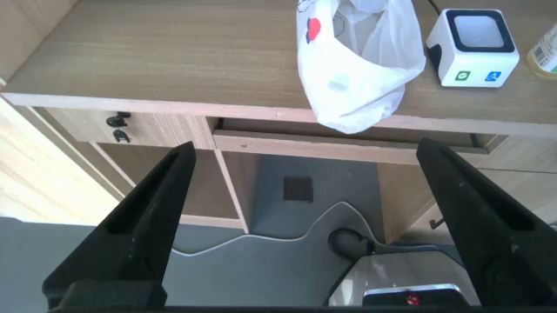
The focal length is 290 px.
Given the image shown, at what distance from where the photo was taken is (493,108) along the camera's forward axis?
1.407 feet

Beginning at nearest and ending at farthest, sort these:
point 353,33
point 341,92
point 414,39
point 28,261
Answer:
1. point 341,92
2. point 414,39
3. point 353,33
4. point 28,261

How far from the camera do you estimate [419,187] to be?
29.49 inches

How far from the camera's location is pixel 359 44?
50.5 centimetres

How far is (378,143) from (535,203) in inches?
17.65

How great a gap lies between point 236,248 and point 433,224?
0.628 metres

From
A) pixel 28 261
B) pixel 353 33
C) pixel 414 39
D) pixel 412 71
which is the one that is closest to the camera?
pixel 412 71

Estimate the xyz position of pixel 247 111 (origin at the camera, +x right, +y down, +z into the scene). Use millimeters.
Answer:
(-45, -80, 438)

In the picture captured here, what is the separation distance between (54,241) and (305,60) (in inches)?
45.57

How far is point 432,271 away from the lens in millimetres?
772

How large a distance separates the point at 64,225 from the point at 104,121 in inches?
31.44

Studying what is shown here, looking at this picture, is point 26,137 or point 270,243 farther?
point 270,243

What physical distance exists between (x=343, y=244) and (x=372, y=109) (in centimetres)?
72.6

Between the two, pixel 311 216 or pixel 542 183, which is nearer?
pixel 542 183

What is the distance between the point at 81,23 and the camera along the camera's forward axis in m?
0.550

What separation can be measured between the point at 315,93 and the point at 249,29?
261mm

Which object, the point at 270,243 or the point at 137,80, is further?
the point at 270,243

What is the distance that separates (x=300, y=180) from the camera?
3.780 feet

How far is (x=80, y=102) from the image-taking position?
0.454 metres

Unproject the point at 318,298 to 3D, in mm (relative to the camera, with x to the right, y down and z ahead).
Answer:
(132, 431, 923)

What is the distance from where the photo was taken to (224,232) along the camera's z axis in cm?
104.2

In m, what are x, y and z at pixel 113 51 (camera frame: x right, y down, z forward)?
(-0.287, -0.199, 0.502)

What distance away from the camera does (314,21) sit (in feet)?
1.097
